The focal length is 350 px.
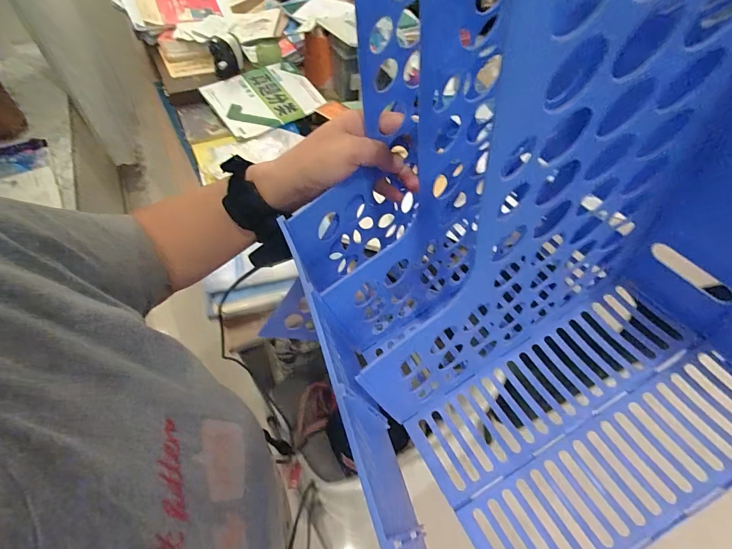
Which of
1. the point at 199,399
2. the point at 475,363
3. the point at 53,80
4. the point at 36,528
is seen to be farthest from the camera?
the point at 53,80

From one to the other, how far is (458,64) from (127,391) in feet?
1.034

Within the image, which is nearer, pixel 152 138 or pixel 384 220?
pixel 384 220

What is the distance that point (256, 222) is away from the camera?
33.9 centimetres

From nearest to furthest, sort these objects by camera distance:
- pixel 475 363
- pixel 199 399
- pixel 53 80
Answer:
pixel 199 399 → pixel 475 363 → pixel 53 80

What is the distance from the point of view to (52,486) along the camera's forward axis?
0.490ft

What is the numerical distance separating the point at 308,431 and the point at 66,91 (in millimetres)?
1688

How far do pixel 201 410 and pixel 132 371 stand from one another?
0.176 ft

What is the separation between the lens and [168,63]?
101.7 centimetres

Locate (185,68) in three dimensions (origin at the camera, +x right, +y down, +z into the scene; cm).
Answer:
(-51.8, -59.2, 101.4)

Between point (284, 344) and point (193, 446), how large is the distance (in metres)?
0.875

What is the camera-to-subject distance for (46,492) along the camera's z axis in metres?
0.147

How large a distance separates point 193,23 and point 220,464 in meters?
1.232

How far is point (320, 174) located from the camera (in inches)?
11.81

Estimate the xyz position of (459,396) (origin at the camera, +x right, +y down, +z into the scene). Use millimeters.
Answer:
(85, 110, 320)

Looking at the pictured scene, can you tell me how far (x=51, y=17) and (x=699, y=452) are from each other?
6.341ft

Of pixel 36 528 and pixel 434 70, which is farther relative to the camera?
pixel 434 70

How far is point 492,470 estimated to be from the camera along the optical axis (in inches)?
11.47

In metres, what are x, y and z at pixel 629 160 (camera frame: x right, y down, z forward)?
(0.149, -0.064, 0.199)

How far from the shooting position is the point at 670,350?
295 mm

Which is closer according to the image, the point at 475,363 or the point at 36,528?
the point at 36,528

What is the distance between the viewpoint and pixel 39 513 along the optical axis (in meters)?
0.143

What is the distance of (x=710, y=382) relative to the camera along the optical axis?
0.910 feet
